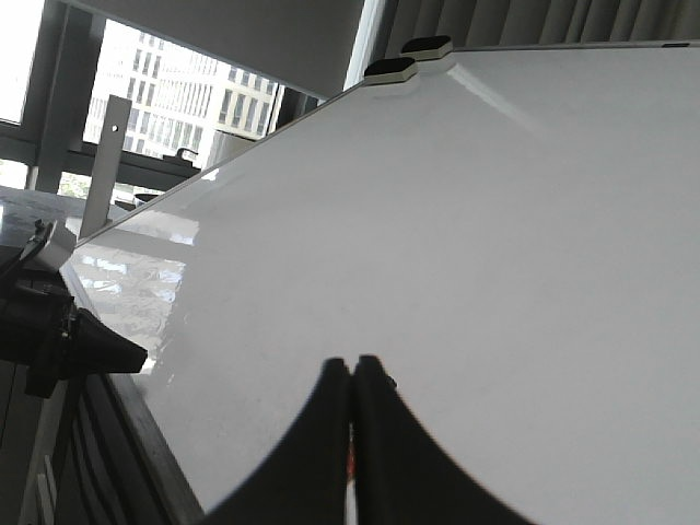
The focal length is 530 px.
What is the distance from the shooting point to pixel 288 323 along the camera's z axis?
1.801 feet

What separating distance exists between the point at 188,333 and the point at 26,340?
0.180 metres

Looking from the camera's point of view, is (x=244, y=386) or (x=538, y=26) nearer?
(x=244, y=386)

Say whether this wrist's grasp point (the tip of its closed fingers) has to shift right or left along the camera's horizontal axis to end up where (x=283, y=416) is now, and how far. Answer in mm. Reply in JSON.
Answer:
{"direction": "left", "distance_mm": 59}

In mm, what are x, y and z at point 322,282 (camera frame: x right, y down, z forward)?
(-36, 35, 587)

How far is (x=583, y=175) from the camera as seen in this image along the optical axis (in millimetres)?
588

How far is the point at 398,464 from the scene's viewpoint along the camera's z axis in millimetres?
73

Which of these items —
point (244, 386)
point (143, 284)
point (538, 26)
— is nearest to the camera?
point (244, 386)

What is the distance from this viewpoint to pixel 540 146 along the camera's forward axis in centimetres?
67.0

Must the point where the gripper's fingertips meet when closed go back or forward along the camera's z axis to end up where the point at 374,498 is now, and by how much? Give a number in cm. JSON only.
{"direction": "back", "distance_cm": 5.1}

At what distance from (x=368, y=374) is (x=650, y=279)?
0.414 m

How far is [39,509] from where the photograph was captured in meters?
0.969

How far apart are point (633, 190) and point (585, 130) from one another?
6.04 inches

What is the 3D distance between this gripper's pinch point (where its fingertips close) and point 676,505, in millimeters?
285

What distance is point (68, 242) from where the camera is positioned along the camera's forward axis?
0.514 m

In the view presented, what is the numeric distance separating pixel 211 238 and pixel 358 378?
70.5cm

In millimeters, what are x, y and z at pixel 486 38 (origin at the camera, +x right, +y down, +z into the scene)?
(412, -664, 1686)

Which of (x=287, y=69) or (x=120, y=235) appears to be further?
(x=287, y=69)

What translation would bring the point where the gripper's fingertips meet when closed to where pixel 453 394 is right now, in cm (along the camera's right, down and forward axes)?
(7.5, 7.8, 29.5)

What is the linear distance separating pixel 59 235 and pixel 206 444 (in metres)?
0.237

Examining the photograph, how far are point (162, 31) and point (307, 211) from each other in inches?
37.35

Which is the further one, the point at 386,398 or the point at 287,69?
the point at 287,69

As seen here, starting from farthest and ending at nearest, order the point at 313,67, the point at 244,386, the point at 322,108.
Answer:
the point at 313,67, the point at 322,108, the point at 244,386

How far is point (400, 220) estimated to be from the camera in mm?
636

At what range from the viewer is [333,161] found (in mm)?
856

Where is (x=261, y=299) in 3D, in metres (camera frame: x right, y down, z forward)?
(-0.104, 0.054, 0.601)

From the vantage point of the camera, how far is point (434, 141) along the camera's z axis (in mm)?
788
